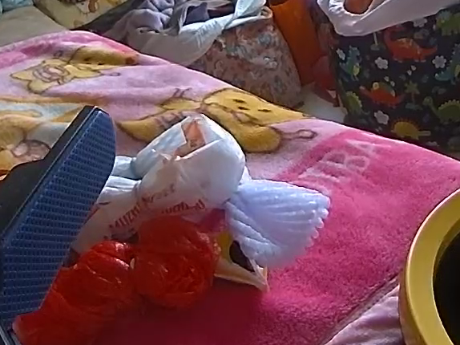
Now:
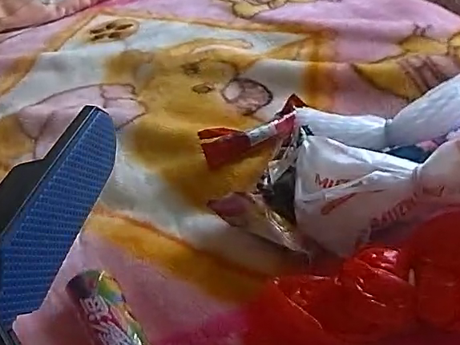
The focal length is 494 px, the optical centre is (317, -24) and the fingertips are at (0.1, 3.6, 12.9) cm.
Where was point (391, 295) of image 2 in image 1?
[113, 273]
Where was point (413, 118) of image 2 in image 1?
[149, 153]
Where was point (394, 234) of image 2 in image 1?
[127, 238]
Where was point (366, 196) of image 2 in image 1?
[102, 207]
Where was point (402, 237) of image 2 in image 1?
[128, 234]
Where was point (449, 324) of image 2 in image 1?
[161, 296]
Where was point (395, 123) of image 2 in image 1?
[138, 159]
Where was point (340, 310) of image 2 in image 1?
[79, 288]
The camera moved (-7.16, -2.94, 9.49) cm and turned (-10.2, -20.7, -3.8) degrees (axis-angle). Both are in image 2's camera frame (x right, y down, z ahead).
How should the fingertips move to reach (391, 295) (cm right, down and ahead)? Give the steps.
Same point in image 1: (113, 273)
Lens distortion: significant, but it mostly cancels in the depth
Corrected for the turn = (113, 273) rotated by (10.2, 20.7, 3.8) degrees = (297, 140)
Disparity in y = 140 - 295 = -155 px
Pixels from centre = 140 - (-24) = 164 px
Depth = (focal length · move down - pixels from centre · move ahead) / disparity = (494 · (-2.94) - 164 · 9.49) / (-155) = (-1452.36 - 1556.36) / (-155) = -3008.72 / (-155) = 19.4 cm
Right of the camera ≈ 3.5 cm
Down from the camera ≈ 14.9 cm
Offset = (right, down, depth) - fingertips = (3.5, 14.9, 19.4) - (0.1, 3.6, 12.9) = (3.4, 11.3, 6.5) cm
Between the fingers? no
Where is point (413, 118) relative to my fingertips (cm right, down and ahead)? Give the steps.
Same point in image 1: (149, 153)
Lens distortion: too large to triangulate
Depth by eye ≈ 35.2 cm
Right of the camera ≈ 7.1 cm
Down from the camera ≈ 10.5 cm
Offset = (right, down, depth) - fingertips = (7.1, 10.5, 35.2) - (0.1, 3.6, 12.9) = (7.0, 6.9, 22.3) cm
Between the fingers? no
